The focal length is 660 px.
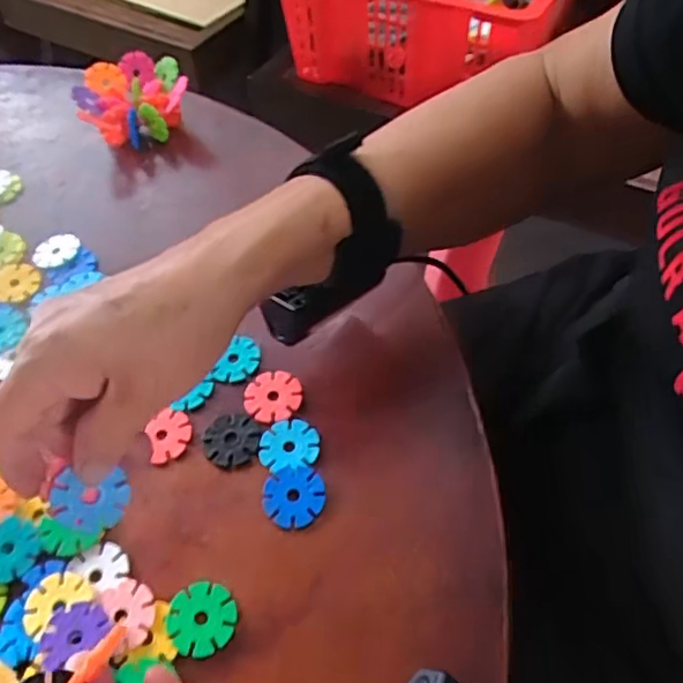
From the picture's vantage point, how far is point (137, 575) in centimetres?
32.3

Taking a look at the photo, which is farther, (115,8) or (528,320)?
(115,8)

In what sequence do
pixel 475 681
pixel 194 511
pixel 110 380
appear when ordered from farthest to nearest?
pixel 194 511
pixel 475 681
pixel 110 380

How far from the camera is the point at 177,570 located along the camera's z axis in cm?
32.4

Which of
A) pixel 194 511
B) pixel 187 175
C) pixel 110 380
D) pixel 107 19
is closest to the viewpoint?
pixel 110 380

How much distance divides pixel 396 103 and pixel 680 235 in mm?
649

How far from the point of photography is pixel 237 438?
361 mm

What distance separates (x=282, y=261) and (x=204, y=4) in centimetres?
102.1

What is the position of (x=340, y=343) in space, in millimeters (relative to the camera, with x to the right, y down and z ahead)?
(0, 1, 400)

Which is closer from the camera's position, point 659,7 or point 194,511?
point 659,7

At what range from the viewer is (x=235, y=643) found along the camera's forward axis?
0.303 metres

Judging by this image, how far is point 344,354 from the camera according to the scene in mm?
396

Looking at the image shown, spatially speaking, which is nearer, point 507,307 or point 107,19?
point 507,307

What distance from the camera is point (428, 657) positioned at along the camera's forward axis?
0.303 metres

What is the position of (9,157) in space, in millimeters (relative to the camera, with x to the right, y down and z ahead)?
(-282, -156, 562)

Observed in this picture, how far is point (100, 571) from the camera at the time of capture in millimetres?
325

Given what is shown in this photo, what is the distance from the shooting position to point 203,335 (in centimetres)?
26.1

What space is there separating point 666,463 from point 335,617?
0.164m

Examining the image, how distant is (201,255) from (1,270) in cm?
23.8

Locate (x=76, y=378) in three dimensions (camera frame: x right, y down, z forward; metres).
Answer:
(-0.101, 0.014, 0.252)

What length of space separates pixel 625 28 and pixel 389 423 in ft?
0.724

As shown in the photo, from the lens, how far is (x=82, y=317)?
0.816 ft

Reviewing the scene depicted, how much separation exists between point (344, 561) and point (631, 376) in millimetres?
164
